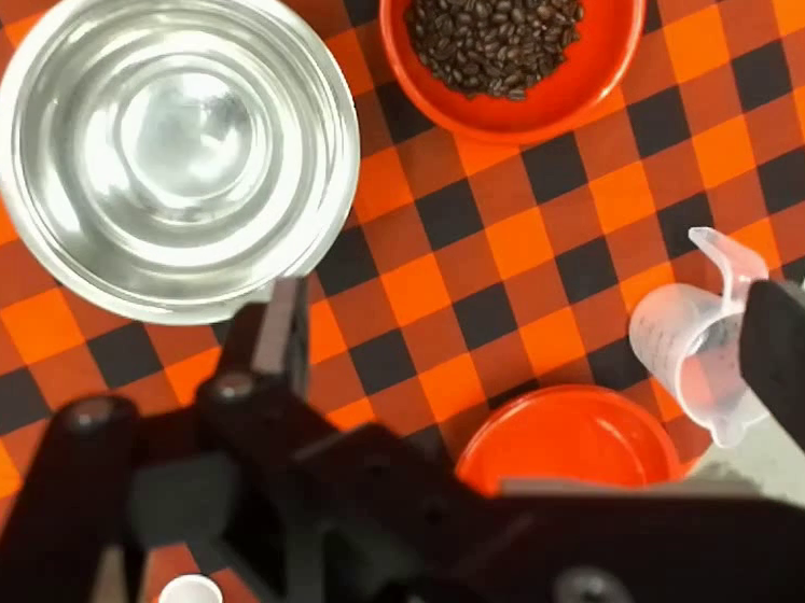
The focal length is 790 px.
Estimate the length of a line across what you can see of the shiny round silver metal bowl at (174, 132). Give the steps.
True size ≈ 19.5 cm
Edges: (12, 217), (338, 69)
Size in the image = √((338 - 12)² + (217 - 69)²) = 358 px
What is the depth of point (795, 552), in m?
0.09
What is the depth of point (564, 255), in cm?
56.2
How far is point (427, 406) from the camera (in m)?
0.57
